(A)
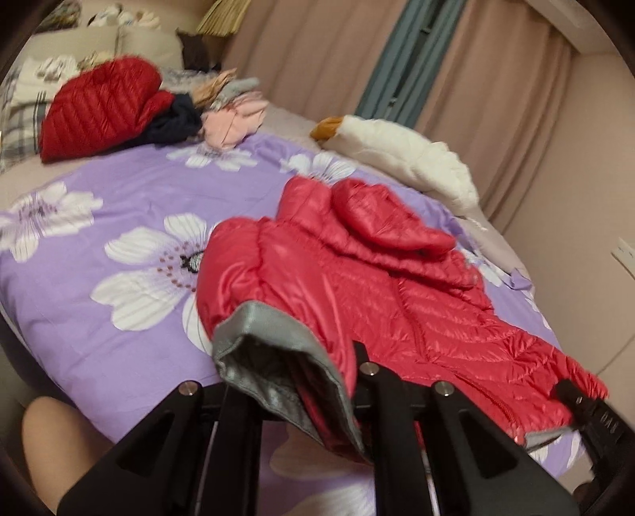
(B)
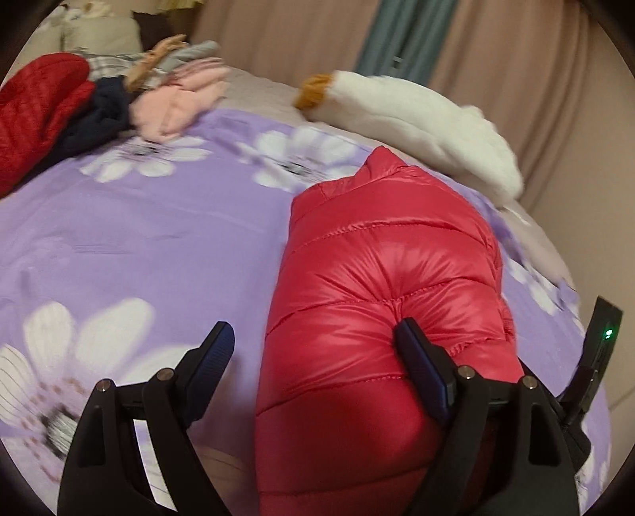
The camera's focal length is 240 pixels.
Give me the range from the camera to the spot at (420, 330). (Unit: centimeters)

9.2 centimetres.

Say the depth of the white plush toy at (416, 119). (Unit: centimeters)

40.4 centimetres.

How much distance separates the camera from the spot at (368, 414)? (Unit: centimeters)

7.1 centimetres.

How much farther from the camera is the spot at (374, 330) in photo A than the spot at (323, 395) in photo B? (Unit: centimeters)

12.7 centimetres.

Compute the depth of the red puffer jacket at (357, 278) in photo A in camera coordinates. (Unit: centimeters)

27.5 centimetres.

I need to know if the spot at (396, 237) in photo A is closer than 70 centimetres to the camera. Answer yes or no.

Yes.

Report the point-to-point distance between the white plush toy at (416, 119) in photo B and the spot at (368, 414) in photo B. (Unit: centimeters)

50.6 centimetres.

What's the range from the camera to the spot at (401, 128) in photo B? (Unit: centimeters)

42.1 centimetres.

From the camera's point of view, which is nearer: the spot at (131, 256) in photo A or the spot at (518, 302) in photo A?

The spot at (131, 256) in photo A.

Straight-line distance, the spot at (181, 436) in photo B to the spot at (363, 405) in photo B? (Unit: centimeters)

6.1 centimetres.

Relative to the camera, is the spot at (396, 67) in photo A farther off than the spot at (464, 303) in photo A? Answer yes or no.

Yes.

